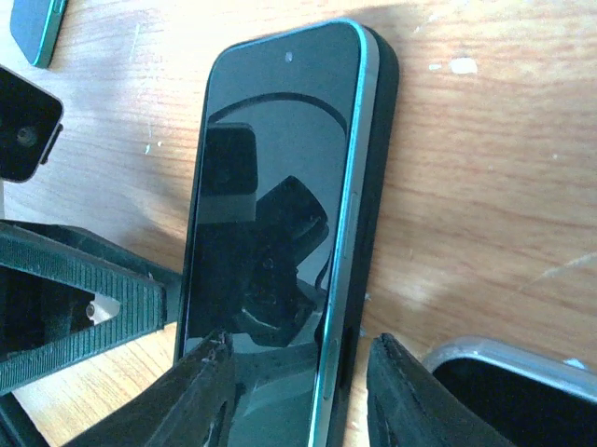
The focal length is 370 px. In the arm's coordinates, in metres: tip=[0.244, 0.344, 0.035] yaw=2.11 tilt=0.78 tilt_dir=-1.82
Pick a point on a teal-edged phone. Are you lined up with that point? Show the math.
Teal-edged phone: at (35, 19)
Spot straight below the gripper: (325, 336)
Offset right in the image ≈ -0.226 m
Offset up in the image ≈ 0.177 m
Image right, in the arm's axes = (cos(yaw), sin(yaw)) = (cos(2.11), sin(2.11)) = (-0.513, 0.858)
Image up, in the arm's axes = (-sin(yaw), cos(yaw)) = (-0.858, -0.513)
Move = offset right × image right + offset up × image up = -0.226 × (-0.513, 0.858) + 0.177 × (-0.858, -0.513) = (-0.036, -0.285) m
Goal = tip + move = (0.244, 0.344) + (-0.036, -0.285) = (0.208, 0.059) m
Length of the move = √((-0.036)² + (-0.285)²) = 0.287 m
Lined up (within 0.02 m)? 0.287 ≥ 0.02, so no
